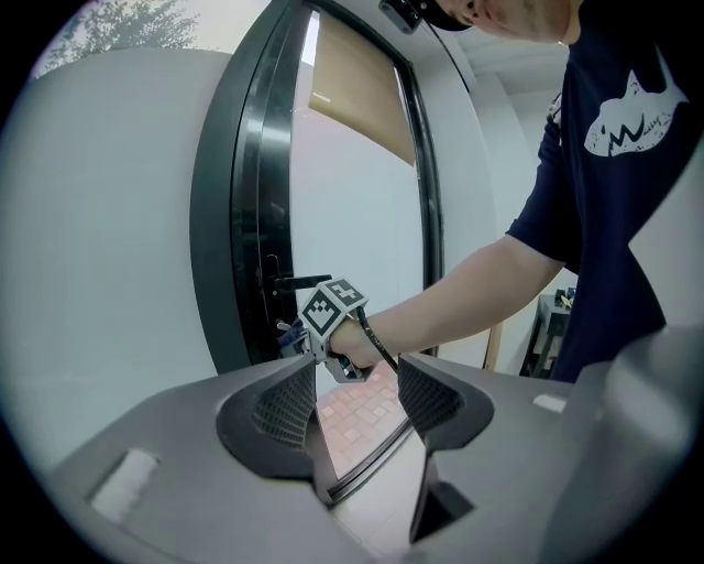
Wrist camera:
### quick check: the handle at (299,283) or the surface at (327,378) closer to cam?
the handle at (299,283)

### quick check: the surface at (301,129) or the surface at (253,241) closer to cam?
the surface at (253,241)

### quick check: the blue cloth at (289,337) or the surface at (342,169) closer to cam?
the blue cloth at (289,337)

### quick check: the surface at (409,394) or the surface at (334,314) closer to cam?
the surface at (409,394)

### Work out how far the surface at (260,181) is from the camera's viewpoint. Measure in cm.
approx. 25.6 cm

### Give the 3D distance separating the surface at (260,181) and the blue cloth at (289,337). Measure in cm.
approx. 30.3 cm

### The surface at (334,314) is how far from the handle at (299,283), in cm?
approx. 10.6 cm

